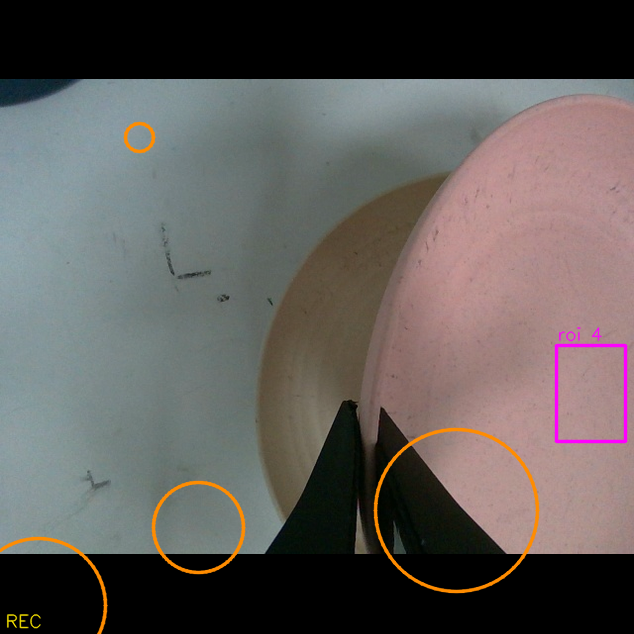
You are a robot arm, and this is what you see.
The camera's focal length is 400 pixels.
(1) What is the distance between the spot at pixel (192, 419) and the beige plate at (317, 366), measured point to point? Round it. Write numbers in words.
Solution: Seven centimetres
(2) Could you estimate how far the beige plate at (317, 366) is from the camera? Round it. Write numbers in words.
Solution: Nineteen centimetres
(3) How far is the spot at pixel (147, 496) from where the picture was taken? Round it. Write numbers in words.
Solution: Eighteen centimetres
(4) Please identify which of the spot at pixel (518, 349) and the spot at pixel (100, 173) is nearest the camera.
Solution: The spot at pixel (518, 349)
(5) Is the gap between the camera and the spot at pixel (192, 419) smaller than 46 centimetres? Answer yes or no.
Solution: Yes
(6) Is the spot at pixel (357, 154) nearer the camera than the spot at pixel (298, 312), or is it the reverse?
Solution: The spot at pixel (298, 312)
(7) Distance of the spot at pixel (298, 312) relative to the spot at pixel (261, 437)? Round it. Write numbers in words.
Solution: Six centimetres
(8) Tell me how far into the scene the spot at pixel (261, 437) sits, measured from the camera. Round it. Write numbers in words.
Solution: Eighteen centimetres
